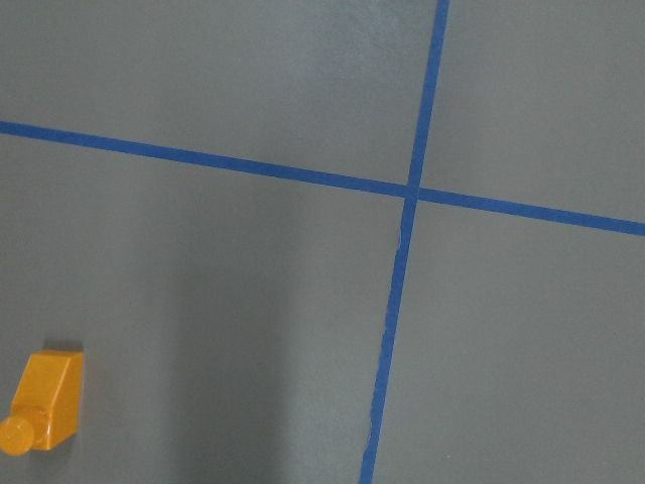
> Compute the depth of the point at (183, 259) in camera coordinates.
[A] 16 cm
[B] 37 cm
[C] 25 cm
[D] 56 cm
[B] 37 cm
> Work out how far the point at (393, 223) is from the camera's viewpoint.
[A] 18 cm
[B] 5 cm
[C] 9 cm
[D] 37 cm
[D] 37 cm
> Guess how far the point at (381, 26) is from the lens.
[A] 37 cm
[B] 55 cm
[A] 37 cm
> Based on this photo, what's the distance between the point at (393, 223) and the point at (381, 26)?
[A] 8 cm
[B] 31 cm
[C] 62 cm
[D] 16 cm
[D] 16 cm
